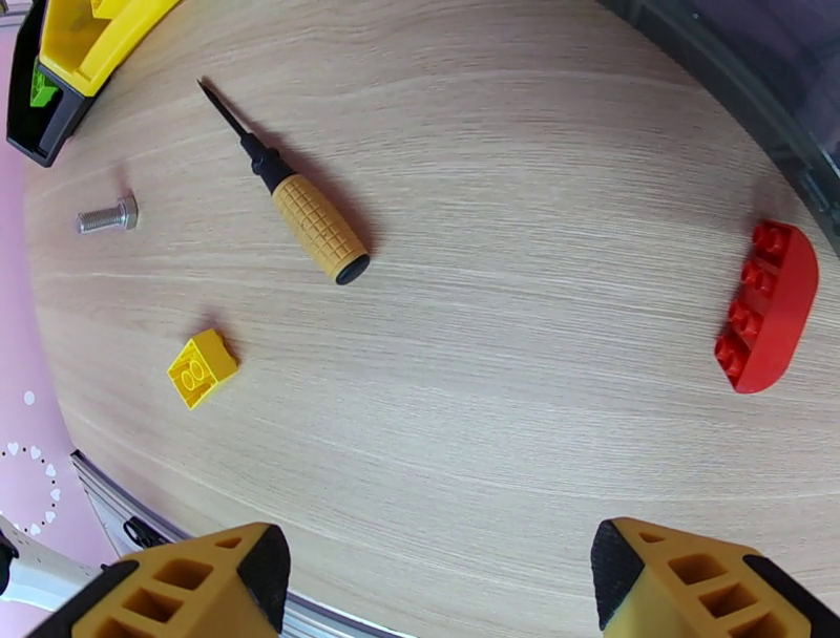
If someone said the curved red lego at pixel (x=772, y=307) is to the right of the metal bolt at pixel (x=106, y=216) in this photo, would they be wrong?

No

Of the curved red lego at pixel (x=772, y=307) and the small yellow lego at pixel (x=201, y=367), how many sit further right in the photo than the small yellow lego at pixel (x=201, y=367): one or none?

One

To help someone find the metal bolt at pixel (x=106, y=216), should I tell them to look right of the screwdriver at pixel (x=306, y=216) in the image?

No

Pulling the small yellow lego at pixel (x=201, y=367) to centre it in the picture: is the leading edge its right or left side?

Right

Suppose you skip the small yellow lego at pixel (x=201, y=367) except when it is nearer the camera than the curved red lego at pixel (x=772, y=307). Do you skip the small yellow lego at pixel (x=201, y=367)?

Yes

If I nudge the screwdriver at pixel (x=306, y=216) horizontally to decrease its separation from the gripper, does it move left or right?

Right

